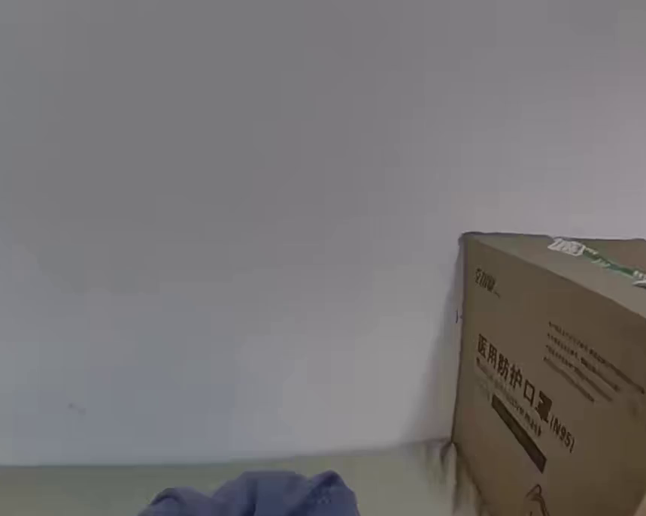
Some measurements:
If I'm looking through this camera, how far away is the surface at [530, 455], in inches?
Depth: 24 in.

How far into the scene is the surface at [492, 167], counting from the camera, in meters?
0.89 m, roughly.

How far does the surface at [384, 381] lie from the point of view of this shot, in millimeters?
It's roughly 948 mm from the lens.

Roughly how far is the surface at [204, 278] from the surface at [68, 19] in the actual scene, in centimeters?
Roughly 65 cm.

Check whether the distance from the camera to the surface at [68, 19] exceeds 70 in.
no

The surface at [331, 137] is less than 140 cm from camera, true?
yes

